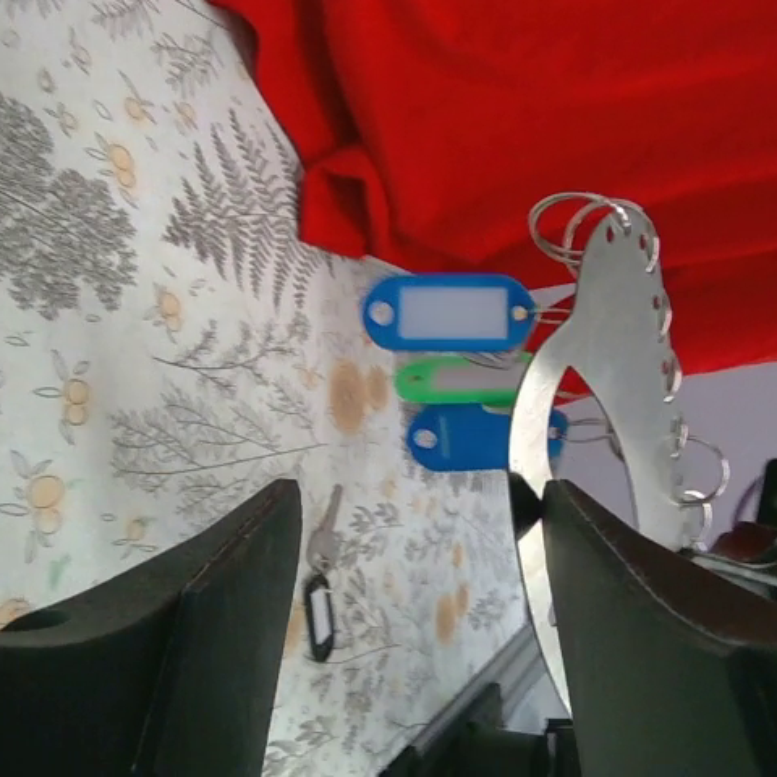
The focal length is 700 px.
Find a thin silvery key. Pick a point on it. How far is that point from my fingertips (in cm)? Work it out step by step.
Where the fingertips would meet: at (423, 483), depth ≈ 14.9 cm
Thin silvery key: at (322, 543), depth ≈ 39.2 cm
Forward = object depth - fingertip depth = 39.2 - 14.9 = 24.3 cm
Right of the fingertips ≈ -6.0 cm
Down from the fingertips ≈ 6.4 cm
Straight-line distance = sqrt(forward^2 + right^2 + down^2) = sqrt(24.3^2 + (-6.0)^2 + 6.4^2) = 25.8 cm
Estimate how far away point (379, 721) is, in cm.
44.0
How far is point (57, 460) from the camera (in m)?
0.238
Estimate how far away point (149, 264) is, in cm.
28.5
